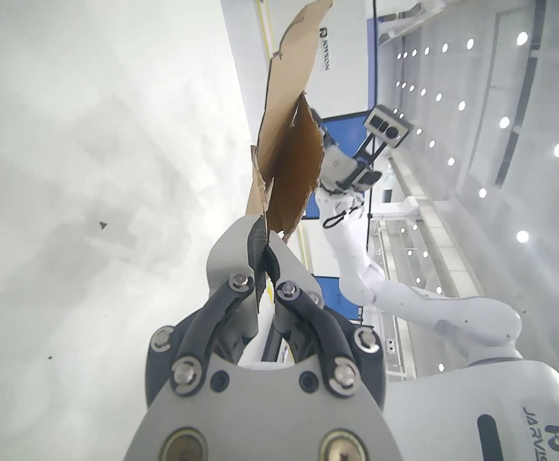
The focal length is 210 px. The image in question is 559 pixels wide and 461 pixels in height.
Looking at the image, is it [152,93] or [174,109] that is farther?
[174,109]

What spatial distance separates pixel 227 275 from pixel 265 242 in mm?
34

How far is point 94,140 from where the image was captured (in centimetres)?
19.9

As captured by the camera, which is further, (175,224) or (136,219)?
(175,224)

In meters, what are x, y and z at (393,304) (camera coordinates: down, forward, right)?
(0.179, 0.524, 0.323)

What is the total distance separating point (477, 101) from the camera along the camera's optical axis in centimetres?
419.8

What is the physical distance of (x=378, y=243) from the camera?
6390mm

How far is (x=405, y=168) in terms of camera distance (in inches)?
260.95

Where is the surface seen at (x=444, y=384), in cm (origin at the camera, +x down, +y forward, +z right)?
(25.3, 32.4, 29.8)

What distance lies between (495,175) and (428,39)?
4373 millimetres

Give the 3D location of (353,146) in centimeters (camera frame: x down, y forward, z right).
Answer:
(-118.4, 276.3, 115.3)

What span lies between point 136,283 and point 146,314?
0.148 ft

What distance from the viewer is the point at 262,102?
2.244m

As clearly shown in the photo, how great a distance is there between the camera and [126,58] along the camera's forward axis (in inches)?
8.86

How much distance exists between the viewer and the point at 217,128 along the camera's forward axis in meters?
0.407

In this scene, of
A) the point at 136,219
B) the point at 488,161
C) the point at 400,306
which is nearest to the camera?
the point at 136,219

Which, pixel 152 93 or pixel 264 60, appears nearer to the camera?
pixel 152 93

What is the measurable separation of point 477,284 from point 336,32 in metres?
5.687

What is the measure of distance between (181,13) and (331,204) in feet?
1.322

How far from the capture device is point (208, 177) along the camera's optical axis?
38.5cm

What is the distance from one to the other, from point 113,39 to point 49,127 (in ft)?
0.439

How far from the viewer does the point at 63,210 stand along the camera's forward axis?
175mm

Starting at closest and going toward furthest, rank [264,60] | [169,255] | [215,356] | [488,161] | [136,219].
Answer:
[215,356]
[136,219]
[169,255]
[264,60]
[488,161]
